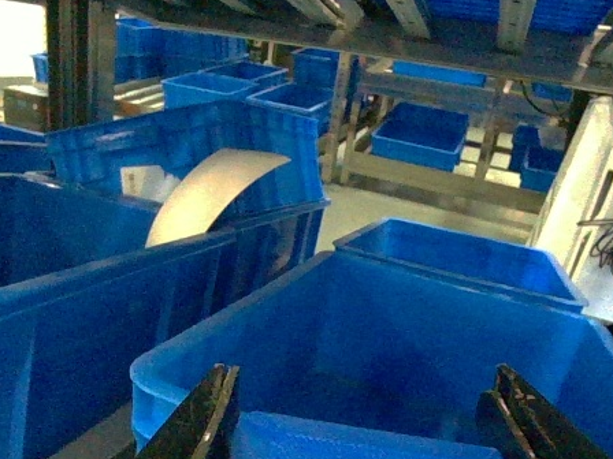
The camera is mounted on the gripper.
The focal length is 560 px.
So is the spot at <90, 64> further from the camera than 300 centimeters, would you say? Return a boolean.
False

So is the spot at <259, 211> further from the camera than 180 centimeters, would you say? Return a boolean.
False

So is the spot at <95, 111> further from the camera than 60 centimeters, would you say? Return a boolean.
True

So is the spot at <583, 53> further from the camera than 200 centimeters, would you say? Return a boolean.
False

